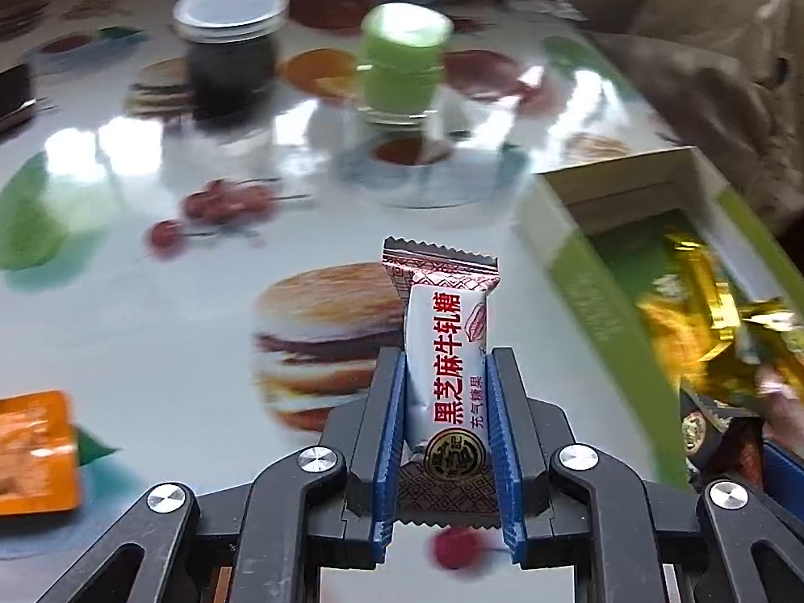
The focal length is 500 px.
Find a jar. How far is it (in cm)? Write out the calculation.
Pixel: (401, 58)
Endpoints: (359, 56), (442, 73)
Size in pixels = √((442 - 359)² + (73 - 56)²) = 85 px
True size ≈ 5.1 cm
Distance from the camera = focal length × true size / size in pixels = 500 × 5.1 / 85 = 30.0 cm
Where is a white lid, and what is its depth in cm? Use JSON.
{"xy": [222, 10], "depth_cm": 25.9}
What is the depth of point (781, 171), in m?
0.57
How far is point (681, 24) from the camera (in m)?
0.64
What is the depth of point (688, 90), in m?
0.58
